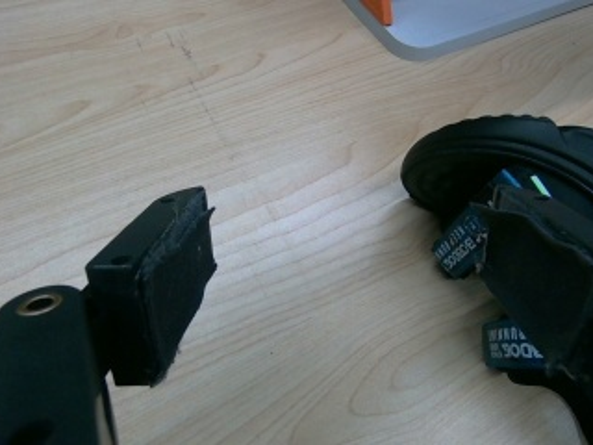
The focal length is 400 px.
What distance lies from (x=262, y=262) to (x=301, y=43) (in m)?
0.174

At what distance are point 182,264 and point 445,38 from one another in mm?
283

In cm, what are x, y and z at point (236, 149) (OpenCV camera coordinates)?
(-3.5, -4.3, 24.1)

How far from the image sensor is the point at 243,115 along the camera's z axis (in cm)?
25.4

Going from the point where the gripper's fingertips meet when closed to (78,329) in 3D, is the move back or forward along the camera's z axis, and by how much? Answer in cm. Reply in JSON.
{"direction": "back", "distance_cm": 4.1}

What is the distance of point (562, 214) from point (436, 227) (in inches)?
5.46

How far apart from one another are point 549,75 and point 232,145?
0.802 ft

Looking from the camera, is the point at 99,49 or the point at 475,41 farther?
the point at 475,41

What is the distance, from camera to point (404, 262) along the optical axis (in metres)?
0.210

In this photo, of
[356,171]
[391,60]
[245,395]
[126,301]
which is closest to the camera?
[126,301]

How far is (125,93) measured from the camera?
0.850 ft

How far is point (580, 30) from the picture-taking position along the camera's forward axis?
32.3 centimetres

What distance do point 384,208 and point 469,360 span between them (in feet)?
0.295

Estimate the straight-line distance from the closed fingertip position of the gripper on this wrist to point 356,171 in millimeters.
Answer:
135

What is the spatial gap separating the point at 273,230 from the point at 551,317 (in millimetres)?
152

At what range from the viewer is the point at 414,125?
25.9cm

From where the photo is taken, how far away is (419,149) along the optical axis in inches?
7.24

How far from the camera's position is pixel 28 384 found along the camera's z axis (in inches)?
2.21

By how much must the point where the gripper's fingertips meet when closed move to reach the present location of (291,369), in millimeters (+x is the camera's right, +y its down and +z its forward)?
(-14, 71, 74)

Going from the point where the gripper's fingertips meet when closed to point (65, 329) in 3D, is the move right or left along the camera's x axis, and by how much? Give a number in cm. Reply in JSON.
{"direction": "left", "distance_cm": 4.9}

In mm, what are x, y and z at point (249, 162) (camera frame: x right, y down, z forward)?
(-27, -35, 237)

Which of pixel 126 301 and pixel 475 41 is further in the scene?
pixel 475 41

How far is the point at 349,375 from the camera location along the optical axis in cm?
18.1

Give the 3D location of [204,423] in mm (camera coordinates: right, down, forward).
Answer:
(-38, 84, 169)

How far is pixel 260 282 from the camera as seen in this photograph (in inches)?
7.90

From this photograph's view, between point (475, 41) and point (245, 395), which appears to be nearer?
point (245, 395)

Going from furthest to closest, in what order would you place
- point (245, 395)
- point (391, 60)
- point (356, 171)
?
point (391, 60) → point (356, 171) → point (245, 395)
